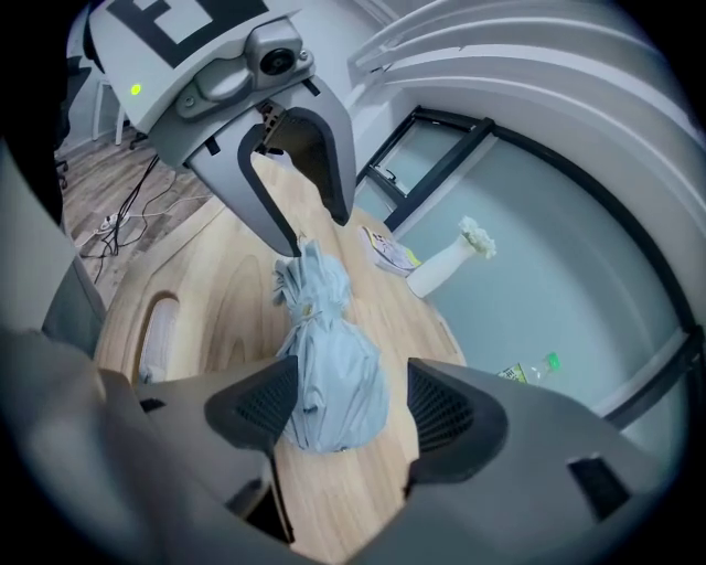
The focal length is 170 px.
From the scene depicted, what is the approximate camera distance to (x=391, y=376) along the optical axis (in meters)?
0.257

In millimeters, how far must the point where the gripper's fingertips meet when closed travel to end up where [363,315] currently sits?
213

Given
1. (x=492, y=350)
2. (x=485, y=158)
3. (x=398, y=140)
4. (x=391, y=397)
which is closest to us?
(x=391, y=397)

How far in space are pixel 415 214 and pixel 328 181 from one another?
1.203 meters

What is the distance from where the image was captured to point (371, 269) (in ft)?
1.507

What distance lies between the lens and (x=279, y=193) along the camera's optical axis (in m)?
0.403

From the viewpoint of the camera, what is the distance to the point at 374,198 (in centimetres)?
157.0

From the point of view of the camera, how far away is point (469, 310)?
0.781 m

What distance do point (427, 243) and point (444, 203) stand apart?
1.005 ft

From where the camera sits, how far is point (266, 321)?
189 millimetres

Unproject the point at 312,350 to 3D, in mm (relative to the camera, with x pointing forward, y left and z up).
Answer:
(118, 32, -56)

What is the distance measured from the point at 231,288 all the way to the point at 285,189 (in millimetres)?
381

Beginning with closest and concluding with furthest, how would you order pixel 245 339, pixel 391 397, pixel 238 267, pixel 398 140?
pixel 245 339
pixel 238 267
pixel 391 397
pixel 398 140

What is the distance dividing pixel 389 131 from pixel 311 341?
2076 mm

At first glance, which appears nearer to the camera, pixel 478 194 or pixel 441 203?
pixel 478 194

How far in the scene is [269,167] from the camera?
0.473m

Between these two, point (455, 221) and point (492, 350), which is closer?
point (492, 350)

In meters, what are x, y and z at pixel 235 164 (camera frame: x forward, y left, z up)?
(0.070, 0.066, 0.062)

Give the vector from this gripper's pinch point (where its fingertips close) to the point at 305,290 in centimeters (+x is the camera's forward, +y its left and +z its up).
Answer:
(7.6, 4.9, 3.8)

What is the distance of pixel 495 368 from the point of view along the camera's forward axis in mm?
605

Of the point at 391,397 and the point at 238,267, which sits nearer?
the point at 238,267

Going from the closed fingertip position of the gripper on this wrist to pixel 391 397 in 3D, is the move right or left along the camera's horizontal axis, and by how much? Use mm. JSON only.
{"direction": "right", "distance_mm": 65}

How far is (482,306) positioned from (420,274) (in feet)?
1.656

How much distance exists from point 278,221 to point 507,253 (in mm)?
1018

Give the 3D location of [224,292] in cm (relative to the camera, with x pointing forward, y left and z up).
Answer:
(17.3, 16.0, -1.9)

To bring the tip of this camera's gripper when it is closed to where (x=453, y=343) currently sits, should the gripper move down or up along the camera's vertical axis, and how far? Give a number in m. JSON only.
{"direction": "down", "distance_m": 0.185}

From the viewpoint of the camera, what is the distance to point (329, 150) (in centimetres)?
9.9
